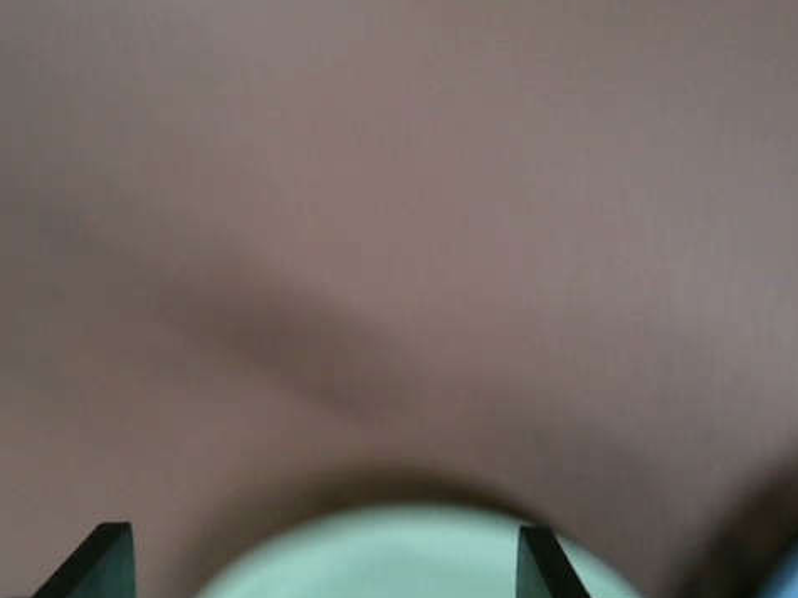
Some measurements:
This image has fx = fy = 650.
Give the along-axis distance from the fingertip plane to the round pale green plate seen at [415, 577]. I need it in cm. 7.5 centimetres forward.
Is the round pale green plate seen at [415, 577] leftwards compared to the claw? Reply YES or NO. NO.
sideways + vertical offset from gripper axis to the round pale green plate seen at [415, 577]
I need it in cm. 2.9 centimetres right; 4.2 centimetres down.
